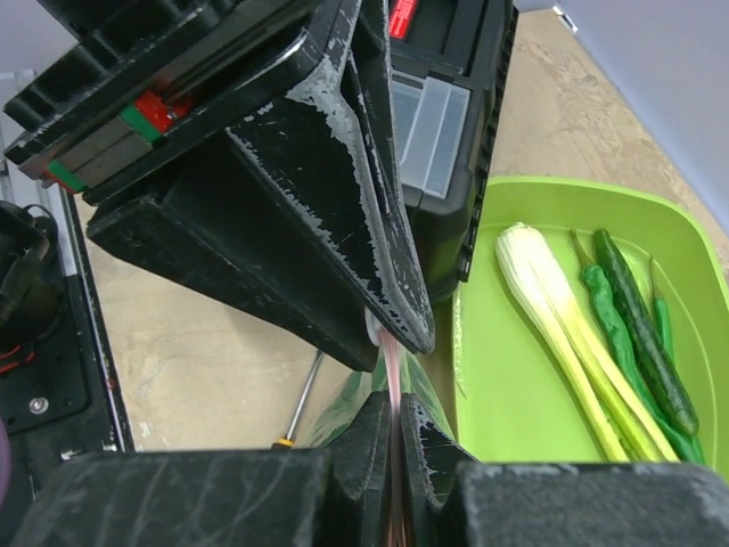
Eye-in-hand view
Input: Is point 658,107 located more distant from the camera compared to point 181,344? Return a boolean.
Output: True
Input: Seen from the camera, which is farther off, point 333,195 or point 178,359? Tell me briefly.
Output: Point 178,359 is deeper.
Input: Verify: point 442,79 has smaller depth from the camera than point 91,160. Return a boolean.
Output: False
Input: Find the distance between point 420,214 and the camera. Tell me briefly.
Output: Somewhere near 315 millimetres.
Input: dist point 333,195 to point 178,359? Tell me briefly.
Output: I get 410 millimetres.
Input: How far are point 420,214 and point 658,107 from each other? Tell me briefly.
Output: Close to 544 millimetres.
